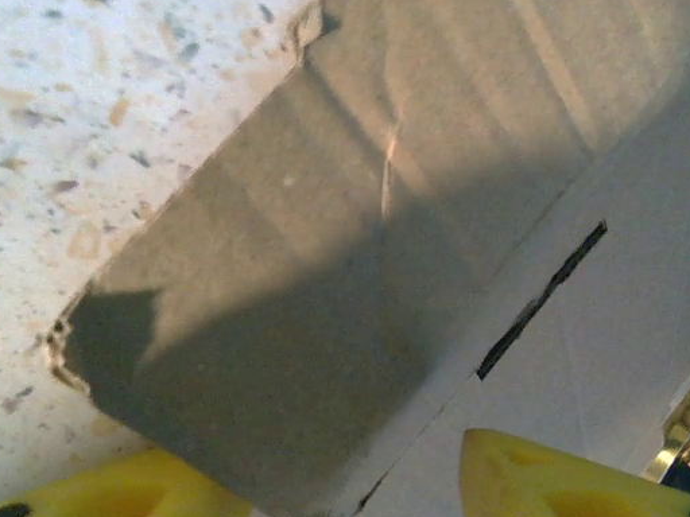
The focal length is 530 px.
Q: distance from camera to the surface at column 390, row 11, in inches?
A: I'd estimate 3.0 inches.
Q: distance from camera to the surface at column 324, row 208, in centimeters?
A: Maybe 8.5 centimeters.
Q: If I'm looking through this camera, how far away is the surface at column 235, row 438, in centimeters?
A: 8.6 centimeters from the camera.
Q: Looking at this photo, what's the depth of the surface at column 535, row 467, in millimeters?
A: The depth is 73 millimeters.
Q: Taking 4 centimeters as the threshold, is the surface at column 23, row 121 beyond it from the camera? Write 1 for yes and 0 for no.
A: 1
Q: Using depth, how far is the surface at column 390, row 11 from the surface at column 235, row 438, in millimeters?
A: Just about 71 millimeters.
